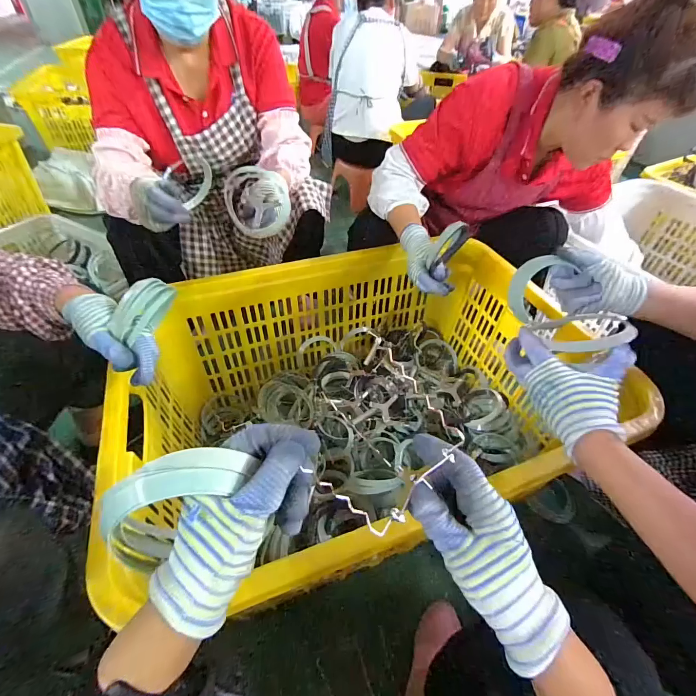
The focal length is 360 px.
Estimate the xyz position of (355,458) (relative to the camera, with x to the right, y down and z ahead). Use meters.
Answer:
(0.017, 0.254, 0.821)

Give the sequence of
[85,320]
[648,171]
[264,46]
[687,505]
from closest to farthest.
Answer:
[687,505] < [85,320] < [264,46] < [648,171]

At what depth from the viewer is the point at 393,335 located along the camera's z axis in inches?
39.65

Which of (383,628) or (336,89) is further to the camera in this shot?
(336,89)

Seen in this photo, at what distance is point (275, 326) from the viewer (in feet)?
2.87

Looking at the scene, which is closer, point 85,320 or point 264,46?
point 85,320

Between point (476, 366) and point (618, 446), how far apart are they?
0.62m

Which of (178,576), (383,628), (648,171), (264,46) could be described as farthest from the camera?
(648,171)

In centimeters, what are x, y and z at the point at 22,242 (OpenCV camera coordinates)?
(-103.3, -33.5, 113.7)

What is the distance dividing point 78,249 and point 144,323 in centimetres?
89.5

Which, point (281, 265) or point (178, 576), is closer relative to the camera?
point (178, 576)

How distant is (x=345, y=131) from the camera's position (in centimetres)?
176.4

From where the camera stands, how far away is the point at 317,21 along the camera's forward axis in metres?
2.06

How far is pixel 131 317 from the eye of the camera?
468 mm

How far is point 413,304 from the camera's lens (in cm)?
100.4

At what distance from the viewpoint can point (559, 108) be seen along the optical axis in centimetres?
74.6

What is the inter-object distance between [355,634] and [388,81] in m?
2.01

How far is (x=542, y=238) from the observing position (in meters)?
0.92

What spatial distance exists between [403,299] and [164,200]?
0.61 meters

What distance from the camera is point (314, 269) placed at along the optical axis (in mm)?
827

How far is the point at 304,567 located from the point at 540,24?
8.122 ft

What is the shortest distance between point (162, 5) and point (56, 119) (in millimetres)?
2076

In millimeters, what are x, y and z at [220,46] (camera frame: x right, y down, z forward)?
(-279, -659, 784)
